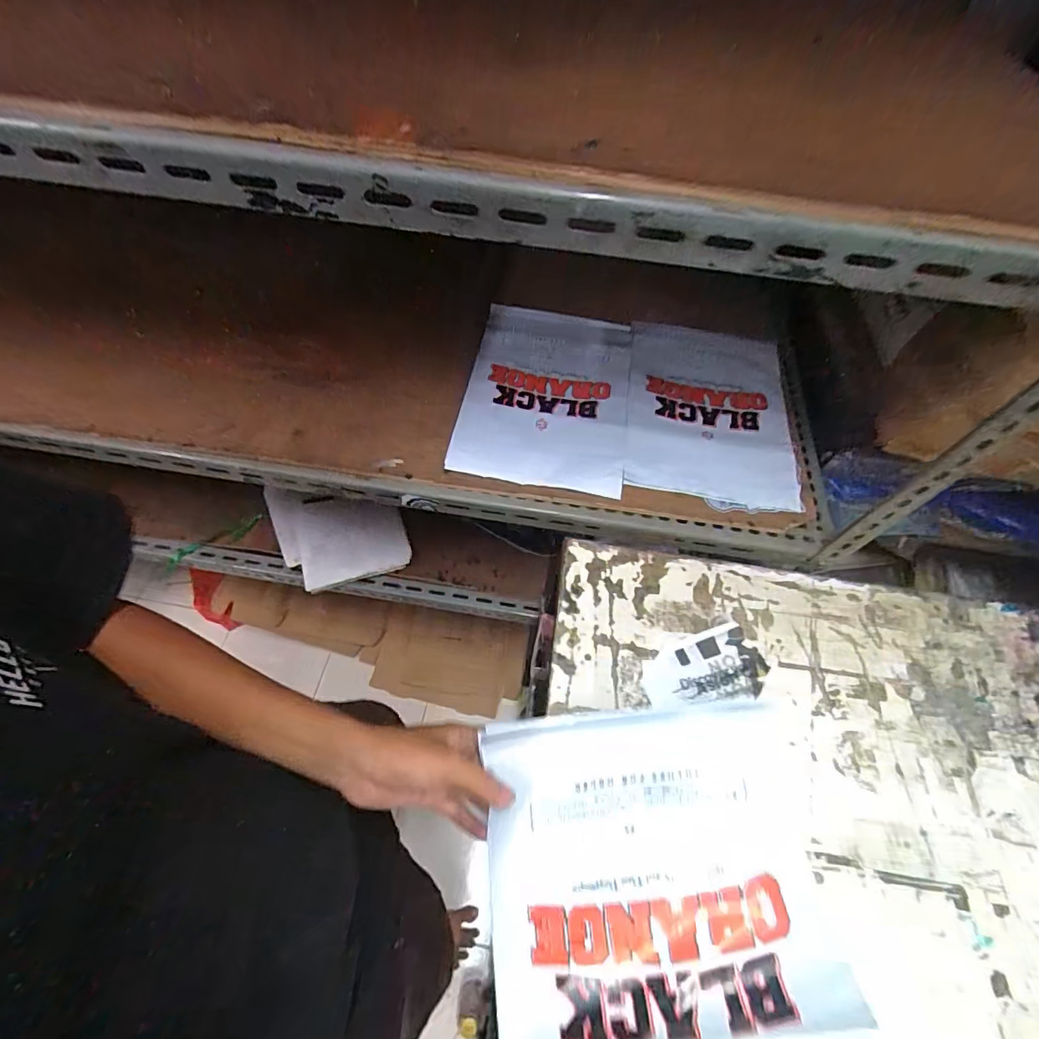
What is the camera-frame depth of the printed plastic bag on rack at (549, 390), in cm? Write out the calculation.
Edges: (464, 393), (627, 419)
True span across the view ~ 26.0 cm
Apparent span = sqrt((627 - 464)**2 + (419 - 393)**2) = 165 px
Focal length ~ 490 px
Distance from the camera = focal length * true span / apparent span = 490 * 26.0 / 165 = 77.2 cm
